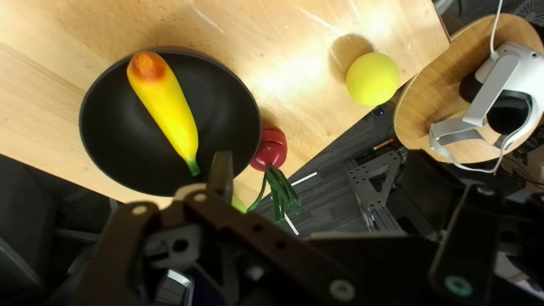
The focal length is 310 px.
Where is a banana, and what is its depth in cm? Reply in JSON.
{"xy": [167, 110], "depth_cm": 27.3}
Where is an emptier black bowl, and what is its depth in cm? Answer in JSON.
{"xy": [123, 128], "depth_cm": 32.8}
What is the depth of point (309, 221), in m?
2.136
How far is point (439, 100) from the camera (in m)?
0.618
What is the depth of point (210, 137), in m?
0.372
